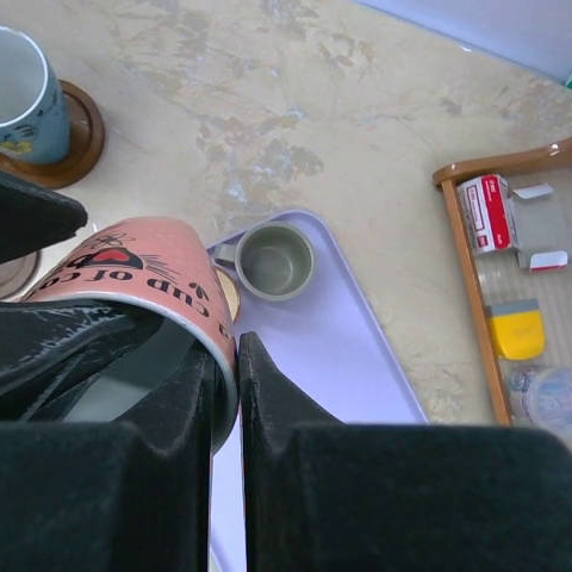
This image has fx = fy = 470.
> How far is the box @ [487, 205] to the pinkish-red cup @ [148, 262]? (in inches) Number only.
15
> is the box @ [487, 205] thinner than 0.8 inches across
no
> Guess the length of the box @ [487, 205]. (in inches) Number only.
3
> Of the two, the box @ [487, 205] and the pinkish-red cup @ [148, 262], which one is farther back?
box
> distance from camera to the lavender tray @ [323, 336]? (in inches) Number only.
17
